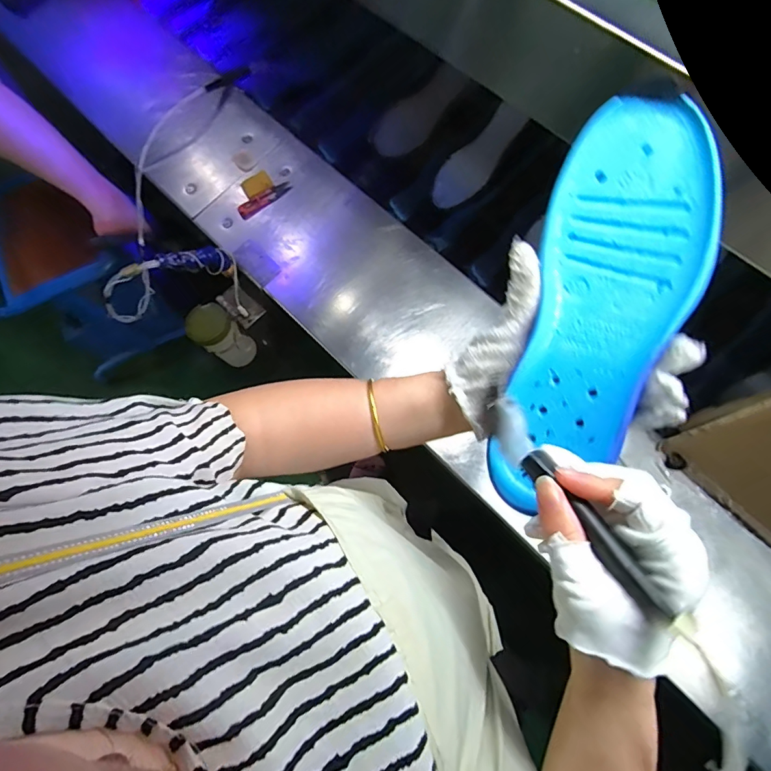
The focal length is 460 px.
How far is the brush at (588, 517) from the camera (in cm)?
24.6
